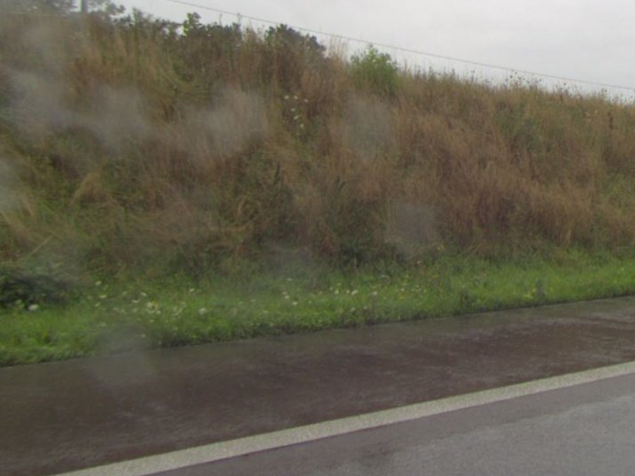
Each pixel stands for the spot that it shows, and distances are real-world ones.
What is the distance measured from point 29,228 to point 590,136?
49.7 ft

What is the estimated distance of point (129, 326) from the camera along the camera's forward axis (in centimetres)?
914

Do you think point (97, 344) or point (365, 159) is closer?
point (97, 344)

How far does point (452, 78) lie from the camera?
22633 mm

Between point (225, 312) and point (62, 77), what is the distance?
21.5ft

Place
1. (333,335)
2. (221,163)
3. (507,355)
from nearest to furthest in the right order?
1. (333,335)
2. (221,163)
3. (507,355)

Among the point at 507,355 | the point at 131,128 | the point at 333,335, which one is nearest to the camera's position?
the point at 333,335

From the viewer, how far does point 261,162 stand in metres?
15.1

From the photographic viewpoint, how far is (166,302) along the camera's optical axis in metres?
10.3

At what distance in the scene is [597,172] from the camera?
20810mm

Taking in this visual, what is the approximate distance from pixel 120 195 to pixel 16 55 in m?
4.13

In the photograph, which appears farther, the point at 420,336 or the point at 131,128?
the point at 131,128

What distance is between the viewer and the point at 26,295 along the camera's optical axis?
35.8 ft

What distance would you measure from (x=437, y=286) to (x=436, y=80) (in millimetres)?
11683

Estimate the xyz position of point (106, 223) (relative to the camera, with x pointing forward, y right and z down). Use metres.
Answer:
(12.76, -2.93, -0.22)

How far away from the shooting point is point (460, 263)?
15.2 metres

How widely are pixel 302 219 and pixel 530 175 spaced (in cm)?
646

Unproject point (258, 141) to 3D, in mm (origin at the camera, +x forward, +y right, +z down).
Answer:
(16239, -1057, -1711)

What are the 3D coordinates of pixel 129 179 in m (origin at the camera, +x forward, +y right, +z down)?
(14.16, -2.91, -0.91)

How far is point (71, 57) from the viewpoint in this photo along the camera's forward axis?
15215 millimetres

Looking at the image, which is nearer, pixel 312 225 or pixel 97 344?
pixel 97 344

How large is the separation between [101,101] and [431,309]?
7310mm

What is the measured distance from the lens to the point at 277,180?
45.3 ft
